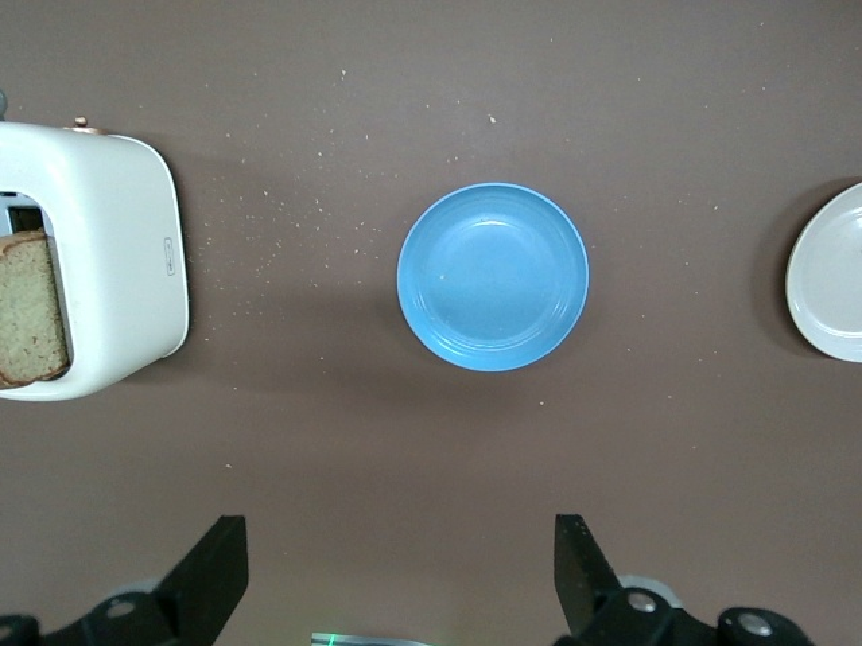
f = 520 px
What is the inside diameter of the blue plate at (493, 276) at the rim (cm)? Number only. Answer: 18.6
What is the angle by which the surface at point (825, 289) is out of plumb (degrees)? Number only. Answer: 87
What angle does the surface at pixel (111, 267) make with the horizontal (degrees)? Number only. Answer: 85
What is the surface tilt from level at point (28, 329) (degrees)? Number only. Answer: 86
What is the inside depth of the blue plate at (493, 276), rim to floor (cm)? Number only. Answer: 1.8
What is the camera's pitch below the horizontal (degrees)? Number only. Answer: 76
